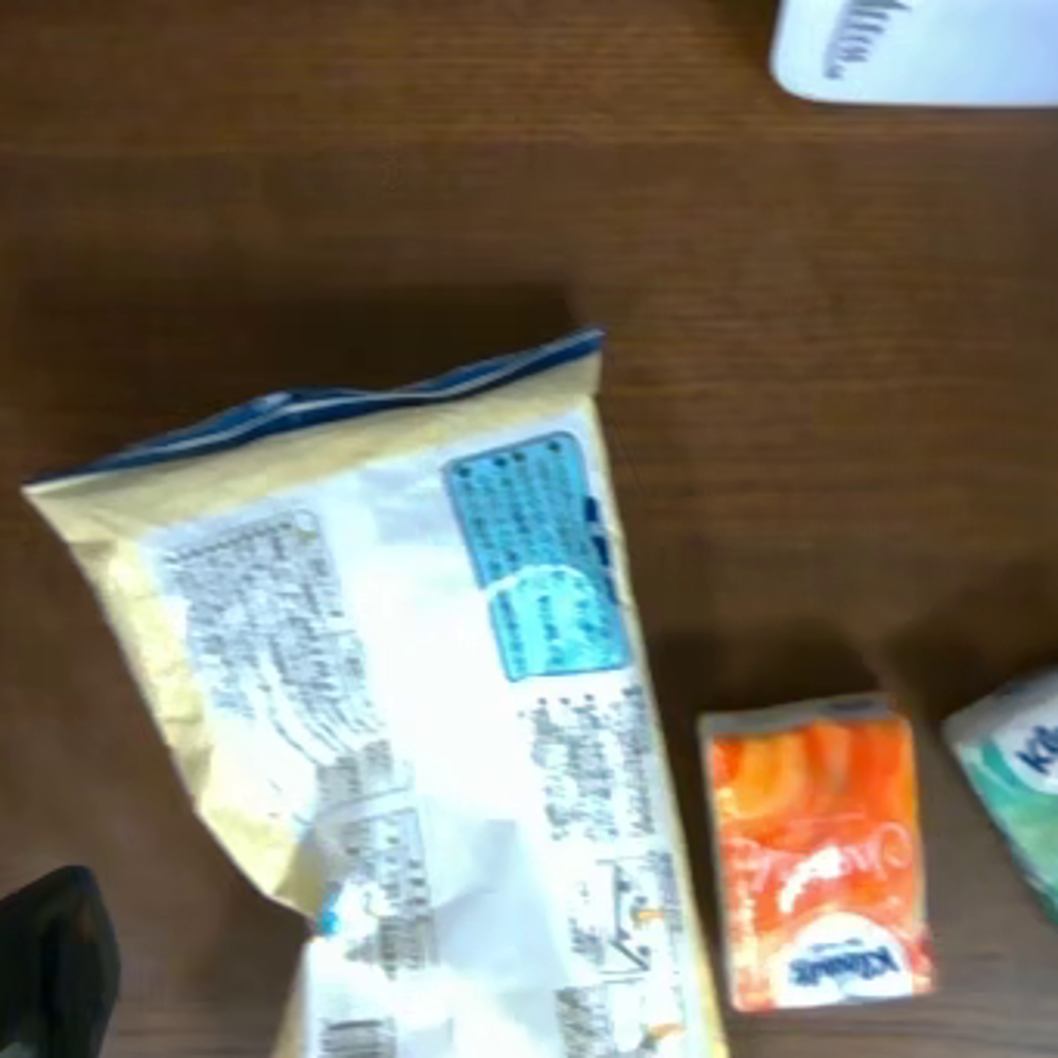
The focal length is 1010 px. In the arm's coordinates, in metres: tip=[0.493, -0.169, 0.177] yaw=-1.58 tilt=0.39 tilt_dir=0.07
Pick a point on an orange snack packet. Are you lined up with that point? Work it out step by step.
Orange snack packet: at (811, 764)
Where the gripper would land: (635, 651)
Offset right in the picture ≈ 0.044 m
Offset up in the picture ≈ -0.028 m
Picture right, in the arm's axes = (cos(yaw), sin(yaw)) = (cos(-1.58), sin(-1.58)) = (-0.009, -1.000)
Picture up, in the arm's axes = (-sin(yaw), cos(yaw)) = (1.000, -0.009)
Move = offset right × picture right + offset up × picture up = 0.044 × (-0.009, -1.000) + (-0.028) × (1.000, -0.009) = (-0.028, -0.044) m
Target = tip + move = (0.493, -0.169) + (-0.028, -0.044) = (0.465, -0.213) m
Length of the move = √((-0.028)² + (-0.044)²) = 0.052 m
Lined up (within 0.02 m)? 0.052 ≥ 0.02, so no
